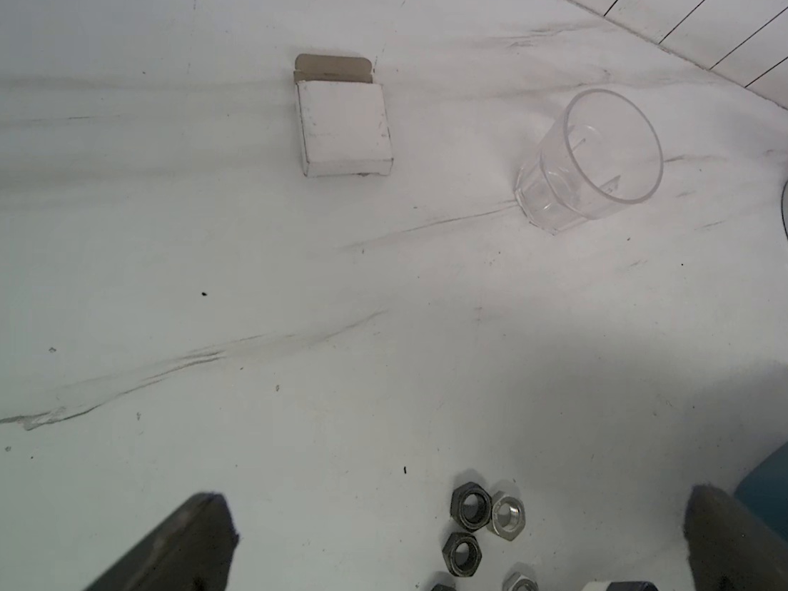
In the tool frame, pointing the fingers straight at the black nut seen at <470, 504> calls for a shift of 1in to the right and 8in down.
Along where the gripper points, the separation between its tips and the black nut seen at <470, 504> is 6in.
